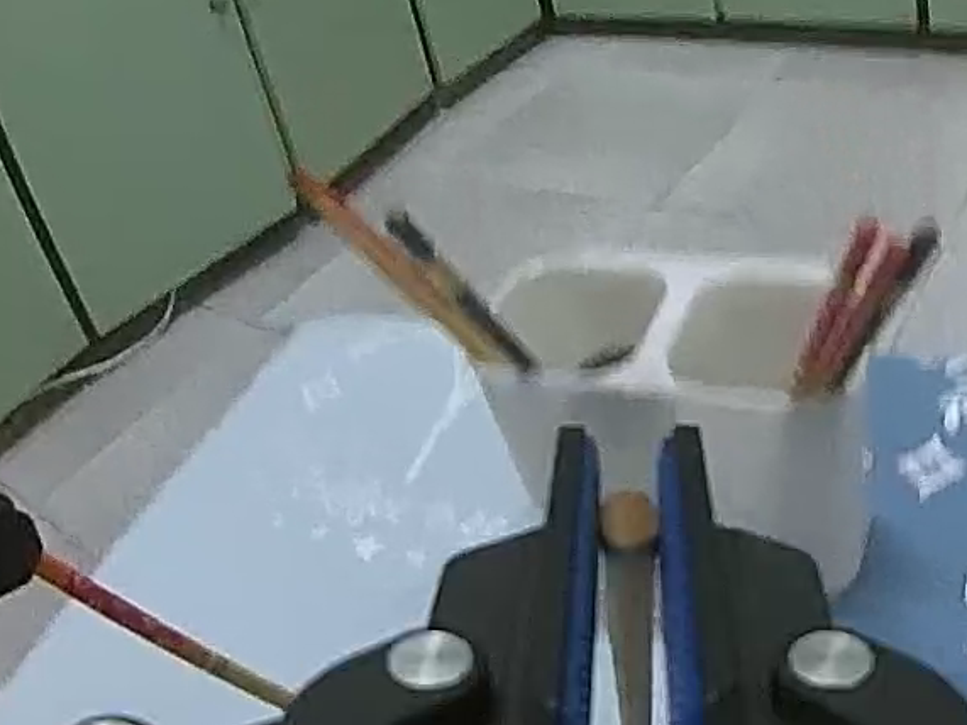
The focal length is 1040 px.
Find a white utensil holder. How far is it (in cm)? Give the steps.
Position in the image: (710, 326)
Edges: (493, 411), (863, 429)
Size in pixels = √((863 − 493)² + (429 − 411)²) = 370 px
True size ≈ 13.9 cm
Distance from the camera = focal length × true size / size in pixels = 1040 × 13.9 / 370 = 39.1 cm
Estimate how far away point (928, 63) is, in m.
2.006
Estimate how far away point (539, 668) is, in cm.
7.9
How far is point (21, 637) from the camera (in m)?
1.098
